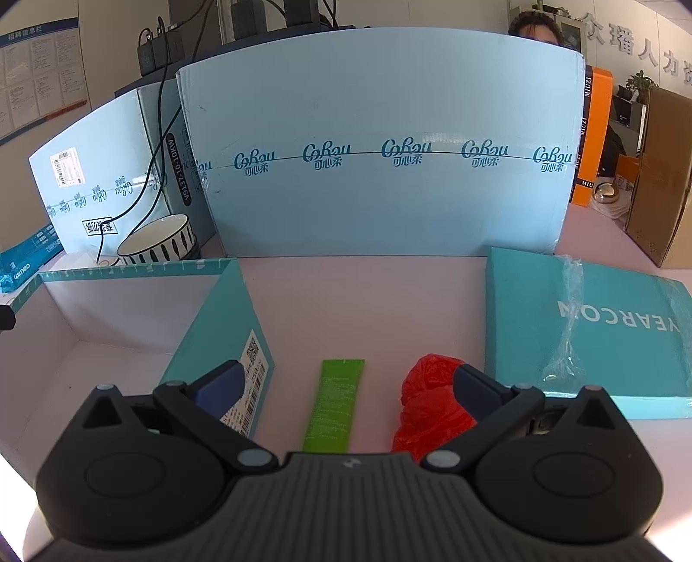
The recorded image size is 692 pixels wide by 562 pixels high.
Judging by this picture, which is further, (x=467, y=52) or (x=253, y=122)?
(x=253, y=122)

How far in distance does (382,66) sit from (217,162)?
220mm

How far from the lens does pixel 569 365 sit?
206mm

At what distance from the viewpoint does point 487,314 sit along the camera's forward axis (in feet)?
0.98

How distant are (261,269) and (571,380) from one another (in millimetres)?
369

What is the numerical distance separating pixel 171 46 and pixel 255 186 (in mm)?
324

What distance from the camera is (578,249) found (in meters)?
0.39

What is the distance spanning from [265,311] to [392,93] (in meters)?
0.27

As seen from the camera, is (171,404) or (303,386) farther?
(303,386)

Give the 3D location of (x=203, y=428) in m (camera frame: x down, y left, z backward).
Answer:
(0.033, 0.033, -0.064)

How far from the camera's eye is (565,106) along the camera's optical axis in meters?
0.25

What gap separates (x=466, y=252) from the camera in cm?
39.0

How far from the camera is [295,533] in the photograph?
0.04 m

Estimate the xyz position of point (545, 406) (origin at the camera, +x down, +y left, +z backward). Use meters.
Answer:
(0.034, -0.056, -0.075)

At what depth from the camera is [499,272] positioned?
313 millimetres

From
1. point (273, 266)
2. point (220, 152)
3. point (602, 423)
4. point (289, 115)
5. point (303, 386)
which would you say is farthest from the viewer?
point (273, 266)

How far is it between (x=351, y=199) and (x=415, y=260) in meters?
0.11

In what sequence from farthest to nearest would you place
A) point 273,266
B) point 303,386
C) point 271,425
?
point 273,266 → point 303,386 → point 271,425

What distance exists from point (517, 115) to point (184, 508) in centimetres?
38.0

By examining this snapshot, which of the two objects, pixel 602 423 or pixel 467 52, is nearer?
pixel 602 423

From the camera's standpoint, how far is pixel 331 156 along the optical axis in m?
0.33

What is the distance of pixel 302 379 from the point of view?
27.2 cm

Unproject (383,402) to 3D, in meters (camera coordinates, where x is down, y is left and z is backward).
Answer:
(0.093, -0.028, -0.247)
